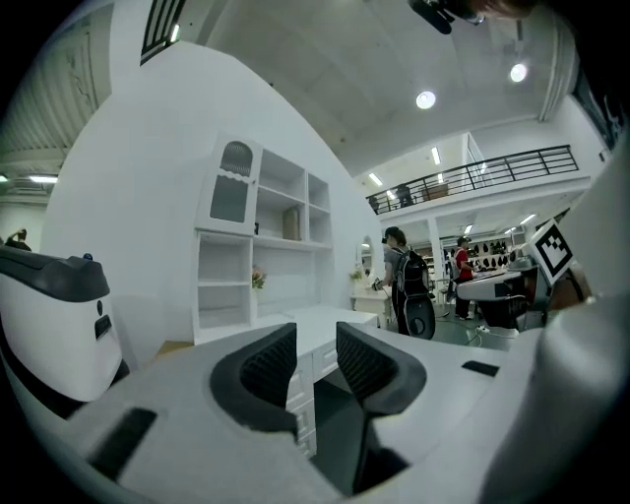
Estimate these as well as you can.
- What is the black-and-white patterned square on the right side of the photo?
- A fiducial marker
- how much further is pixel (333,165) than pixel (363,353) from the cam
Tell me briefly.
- Pixel (333,165) sits deeper in the scene than pixel (363,353), by 1.85 metres.
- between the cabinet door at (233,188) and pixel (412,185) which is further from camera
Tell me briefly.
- Of the two, the cabinet door at (233,188) and pixel (412,185), the farther is pixel (412,185).
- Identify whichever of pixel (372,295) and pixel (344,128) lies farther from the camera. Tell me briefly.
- Given pixel (372,295) and pixel (344,128), the farther one from the lens is pixel (344,128).
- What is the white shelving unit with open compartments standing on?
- A white desk
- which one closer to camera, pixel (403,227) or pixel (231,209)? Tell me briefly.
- Out of pixel (403,227) and pixel (231,209), closest to the camera is pixel (231,209).
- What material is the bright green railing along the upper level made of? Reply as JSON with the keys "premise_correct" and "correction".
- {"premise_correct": false, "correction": "The railing along the upper level is black, not bright green."}
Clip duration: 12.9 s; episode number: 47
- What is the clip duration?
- The clip duration is 12.9 s.
